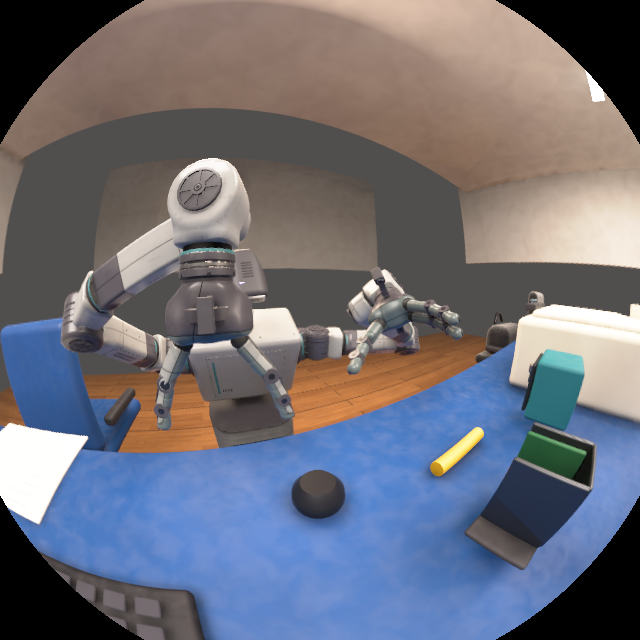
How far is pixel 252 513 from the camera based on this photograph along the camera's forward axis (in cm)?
25.9

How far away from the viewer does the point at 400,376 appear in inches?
104.42

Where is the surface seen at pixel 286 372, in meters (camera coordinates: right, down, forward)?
(-0.114, 0.179, 0.730)

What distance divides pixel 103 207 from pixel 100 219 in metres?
0.370

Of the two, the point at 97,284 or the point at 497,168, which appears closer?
the point at 97,284

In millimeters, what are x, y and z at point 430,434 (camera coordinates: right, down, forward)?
(285, 295, 464)

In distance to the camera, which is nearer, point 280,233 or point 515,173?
point 515,173

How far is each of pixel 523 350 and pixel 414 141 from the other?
135.09 inches

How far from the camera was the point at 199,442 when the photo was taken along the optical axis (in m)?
1.335

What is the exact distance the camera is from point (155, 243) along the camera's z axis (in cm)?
22.2

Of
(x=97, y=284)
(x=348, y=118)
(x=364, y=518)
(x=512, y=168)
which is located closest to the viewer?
(x=97, y=284)

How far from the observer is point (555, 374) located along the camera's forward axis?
0.937 ft

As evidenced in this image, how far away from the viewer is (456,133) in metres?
1.898

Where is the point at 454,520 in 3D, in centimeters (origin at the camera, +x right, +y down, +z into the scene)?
(22.2, 33.1, 20.4)

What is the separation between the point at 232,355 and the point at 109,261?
0.427m

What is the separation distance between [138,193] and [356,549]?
7446mm

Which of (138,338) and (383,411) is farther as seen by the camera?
(383,411)

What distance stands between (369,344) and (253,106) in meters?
3.092

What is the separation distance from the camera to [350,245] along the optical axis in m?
6.951

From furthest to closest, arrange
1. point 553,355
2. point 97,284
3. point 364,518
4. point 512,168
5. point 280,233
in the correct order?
1. point 280,233
2. point 512,168
3. point 553,355
4. point 364,518
5. point 97,284

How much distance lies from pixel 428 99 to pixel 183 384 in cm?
465.0

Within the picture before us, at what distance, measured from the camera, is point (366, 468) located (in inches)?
14.94

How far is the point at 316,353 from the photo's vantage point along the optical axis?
2.447 ft
